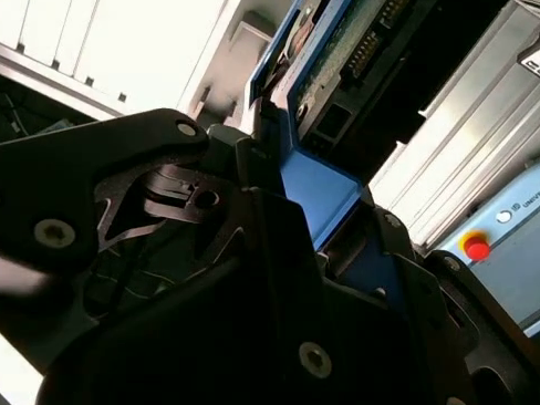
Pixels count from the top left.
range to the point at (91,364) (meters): 0.059
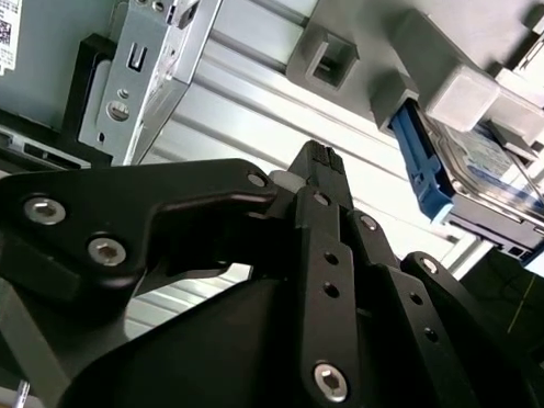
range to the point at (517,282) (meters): 1.515
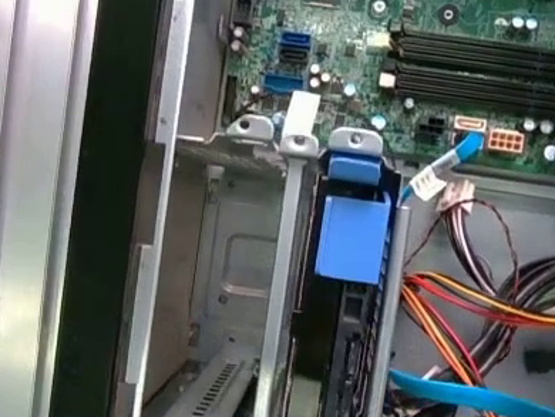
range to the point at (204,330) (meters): 0.342
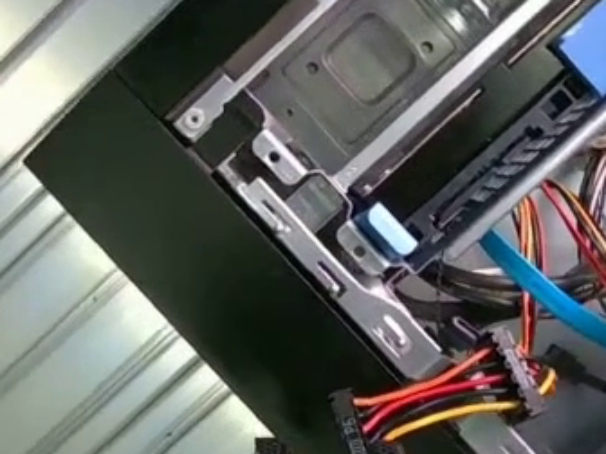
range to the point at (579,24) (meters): 0.198
